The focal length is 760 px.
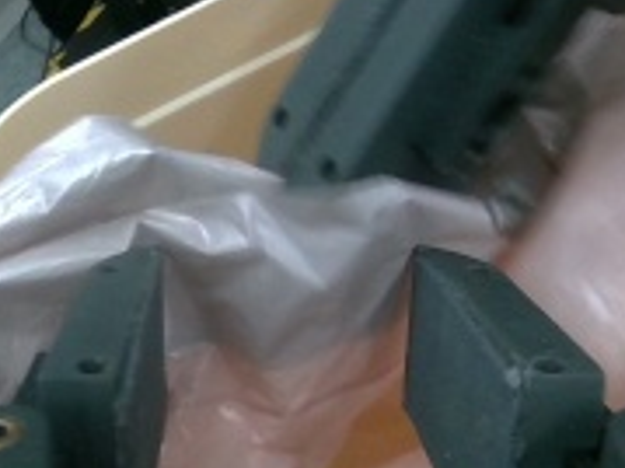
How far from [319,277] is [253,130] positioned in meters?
0.12

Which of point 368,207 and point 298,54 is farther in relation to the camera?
point 298,54

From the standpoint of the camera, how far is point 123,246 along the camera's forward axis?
8.9 cm

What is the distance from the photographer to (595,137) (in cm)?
12.4

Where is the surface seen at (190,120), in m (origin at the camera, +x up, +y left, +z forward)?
(0.029, 0.032, 0.195)

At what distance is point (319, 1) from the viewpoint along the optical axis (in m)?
0.19

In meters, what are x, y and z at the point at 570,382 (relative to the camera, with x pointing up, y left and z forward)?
(-0.013, -0.023, 0.071)

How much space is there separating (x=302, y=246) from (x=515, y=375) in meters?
0.03

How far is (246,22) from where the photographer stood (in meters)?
0.19

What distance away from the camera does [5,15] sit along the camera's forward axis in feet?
6.04

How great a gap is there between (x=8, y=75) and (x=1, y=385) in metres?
1.80

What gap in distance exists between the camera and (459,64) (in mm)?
92

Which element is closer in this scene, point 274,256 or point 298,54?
point 274,256

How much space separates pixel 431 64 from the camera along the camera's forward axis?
91 millimetres

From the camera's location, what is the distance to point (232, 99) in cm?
19.7
